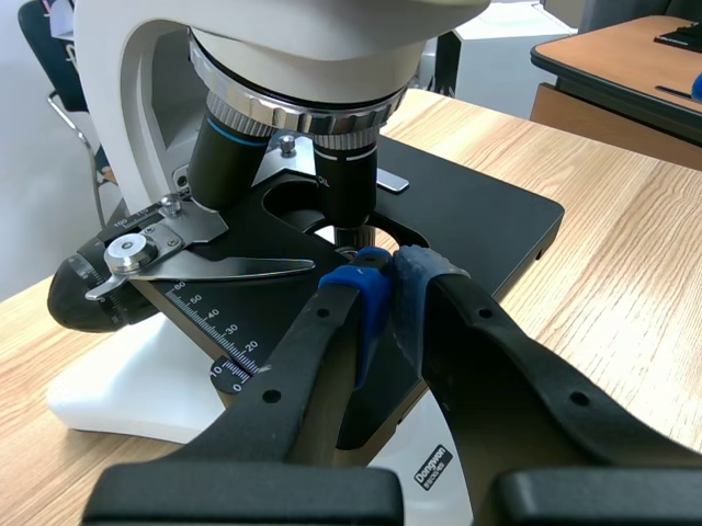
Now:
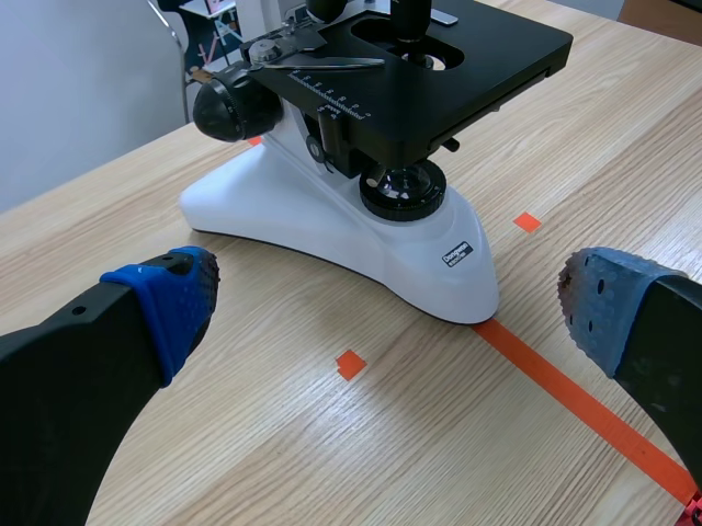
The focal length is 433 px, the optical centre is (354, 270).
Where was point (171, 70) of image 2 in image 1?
[81, 171]
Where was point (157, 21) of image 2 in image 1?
[64, 121]
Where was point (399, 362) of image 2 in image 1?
out of view
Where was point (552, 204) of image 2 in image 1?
hidden
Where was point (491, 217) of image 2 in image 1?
hidden
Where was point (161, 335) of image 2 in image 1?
on the gripper
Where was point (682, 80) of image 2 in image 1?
[618, 185]
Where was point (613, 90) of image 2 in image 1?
[556, 198]
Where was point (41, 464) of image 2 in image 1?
on the gripper
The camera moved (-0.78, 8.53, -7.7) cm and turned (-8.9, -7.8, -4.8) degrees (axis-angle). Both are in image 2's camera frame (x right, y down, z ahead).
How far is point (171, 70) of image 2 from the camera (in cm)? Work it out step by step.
Match in image 1: (81, 171)
Lens distortion: small
Corrected for the turn = (81, 171) rotated by (8.9, 7.8, 4.8) degrees = (157, 87)
Disparity in y = 87 - 70 = 17 px
Pixels from centre = 87 - 270 = -183 px
Depth = (focal length * move down - pixels from centre * move ahead) / disparity = (433 * 8.53 - (-183) * (-7.7)) / 17 = (3693.49 - 1409.1) / 17 = 2284.39 / 17 = 134.4 cm
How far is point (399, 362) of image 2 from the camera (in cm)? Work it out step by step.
Match in image 1: out of view, so can't triangulate
Depth by eye ≈ 32.6 cm
